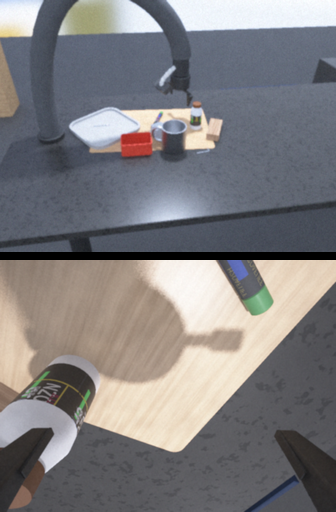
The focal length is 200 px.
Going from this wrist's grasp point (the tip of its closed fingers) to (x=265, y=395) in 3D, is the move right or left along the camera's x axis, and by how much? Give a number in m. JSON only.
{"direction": "right", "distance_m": 0.097}

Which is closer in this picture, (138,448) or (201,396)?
(201,396)

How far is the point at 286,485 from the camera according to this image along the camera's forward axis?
98.8 centimetres

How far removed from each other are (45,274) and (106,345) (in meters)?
0.059

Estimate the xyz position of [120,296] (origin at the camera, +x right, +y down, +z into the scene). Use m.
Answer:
(-0.033, -0.063, 0.137)

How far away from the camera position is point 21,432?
9.7 cm

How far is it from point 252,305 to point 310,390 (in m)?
0.115

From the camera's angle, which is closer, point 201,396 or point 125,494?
point 201,396

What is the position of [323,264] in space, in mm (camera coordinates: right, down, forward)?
(103, -80, 131)

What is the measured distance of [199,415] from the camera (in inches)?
7.95

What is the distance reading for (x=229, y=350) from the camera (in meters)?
0.163

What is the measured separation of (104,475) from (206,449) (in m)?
0.136

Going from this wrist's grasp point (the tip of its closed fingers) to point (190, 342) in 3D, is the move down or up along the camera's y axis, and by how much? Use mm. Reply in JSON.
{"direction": "up", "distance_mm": 56}

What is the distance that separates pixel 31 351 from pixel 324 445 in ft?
1.063

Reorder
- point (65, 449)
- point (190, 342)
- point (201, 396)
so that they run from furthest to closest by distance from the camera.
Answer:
point (201, 396)
point (190, 342)
point (65, 449)

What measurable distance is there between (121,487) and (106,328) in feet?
0.725

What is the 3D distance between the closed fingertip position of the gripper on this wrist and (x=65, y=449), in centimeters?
6.6

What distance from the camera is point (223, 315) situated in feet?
0.482

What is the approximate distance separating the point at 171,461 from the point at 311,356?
7.25 inches

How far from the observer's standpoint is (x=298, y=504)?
2.102 m

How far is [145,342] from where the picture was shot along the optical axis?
156 millimetres

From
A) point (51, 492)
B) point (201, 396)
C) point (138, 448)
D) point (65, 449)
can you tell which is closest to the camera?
point (65, 449)

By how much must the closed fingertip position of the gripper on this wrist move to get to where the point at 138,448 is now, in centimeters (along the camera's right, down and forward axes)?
(-3.3, 5.1, 13.9)

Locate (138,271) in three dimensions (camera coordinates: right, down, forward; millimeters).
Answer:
(-20, -75, 129)

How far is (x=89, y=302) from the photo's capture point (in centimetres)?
13.9

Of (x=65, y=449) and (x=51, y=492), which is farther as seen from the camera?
(x=51, y=492)

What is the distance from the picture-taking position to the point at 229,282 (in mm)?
135
